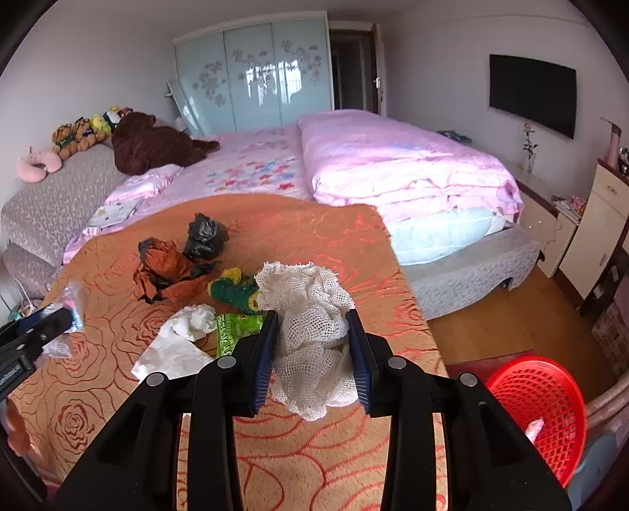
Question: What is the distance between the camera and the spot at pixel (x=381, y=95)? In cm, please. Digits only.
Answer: 289.7

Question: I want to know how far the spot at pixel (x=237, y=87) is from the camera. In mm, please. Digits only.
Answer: 2666

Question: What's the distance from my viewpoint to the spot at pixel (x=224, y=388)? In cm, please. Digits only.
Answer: 6.4

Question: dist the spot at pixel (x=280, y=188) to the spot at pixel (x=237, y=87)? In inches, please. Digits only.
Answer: 118.7

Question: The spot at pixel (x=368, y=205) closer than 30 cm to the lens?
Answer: no

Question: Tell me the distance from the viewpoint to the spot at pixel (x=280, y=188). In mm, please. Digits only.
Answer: 794

